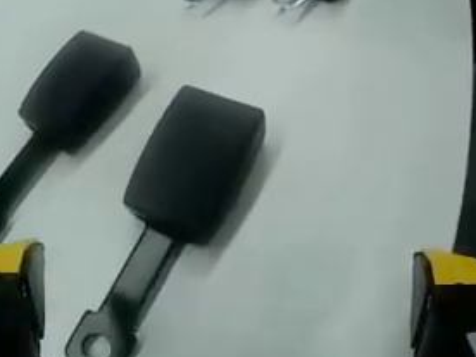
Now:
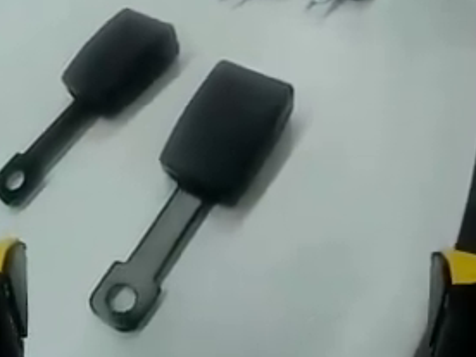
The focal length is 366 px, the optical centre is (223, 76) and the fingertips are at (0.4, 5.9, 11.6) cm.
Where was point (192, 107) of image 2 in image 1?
[154, 142]
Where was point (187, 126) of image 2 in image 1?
[150, 163]
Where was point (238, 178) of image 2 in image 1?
[210, 216]
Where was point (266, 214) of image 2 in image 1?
[241, 249]
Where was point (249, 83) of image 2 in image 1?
[215, 111]
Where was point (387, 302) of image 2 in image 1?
[373, 325]
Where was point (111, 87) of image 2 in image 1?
[71, 118]
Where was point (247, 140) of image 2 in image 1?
[216, 175]
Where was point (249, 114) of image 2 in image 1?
[216, 146]
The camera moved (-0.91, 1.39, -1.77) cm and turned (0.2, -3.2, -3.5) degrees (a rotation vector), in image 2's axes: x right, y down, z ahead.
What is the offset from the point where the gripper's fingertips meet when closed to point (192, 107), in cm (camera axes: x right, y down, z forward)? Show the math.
Match in image 1: (154, 142)
Lens distortion: small
Without the rotation = (154, 142) rotated by (-0.2, 3.2, 3.5) degrees = (171, 139)
Disparity in y = 139 − 107 = 32 px
Pixels from centre = 139 − 76 = 63 px
Depth = (focal length × move down − pixels from centre × move ahead) / disparity = (366 × 1.39 − 63 × (-1.77)) / 32 = (508.74 − (-111.51)) / 32 = 620.25 / 32 = 19.4 cm
Right of the camera = (x − centre x) × depth / focal length = (192 − 223) × 19.4 / 366 = -1.6 cm
Down from the camera = (y − centre y) × depth / focal length = (107 − 76) × 19.4 / 366 = 1.6 cm
Offset = (right, down, depth) − fingertips = (-1.6, 1.6, 19.4) − (0.4, 5.9, 11.6) = (-2.0, -4.3, 7.8) cm
Between the fingers? no
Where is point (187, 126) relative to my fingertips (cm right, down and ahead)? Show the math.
Match in image 1: (150, 163)
Lens distortion: small
Without the rotation = (150, 163) rotated by (-0.2, 3.2, 3.5) degrees = (166, 160)
Disparity in y = 160 − 126 = 34 px
Pixels from centre = 160 − 76 = 84 px
Depth = (focal length × move down − pixels from centre × move ahead) / disparity = (366 × 1.39 − 84 × (-1.77)) / 34 = (508.74 − (-148.68)) / 34 = 657.42 / 34 = 19.3 cm
Right of the camera = (x − centre x) × depth / focal length = (187 − 223) × 19.3 / 366 = -1.9 cm
Down from the camera = (y − centre y) × depth / focal length = (126 − 76) × 19.3 / 366 = 2.6 cm
Offset = (right, down, depth) − fingertips = (-1.9, 2.6, 19.3) − (0.4, 5.9, 11.6) = (-2.3, -3.3, 7.7) cm
Between the fingers? no
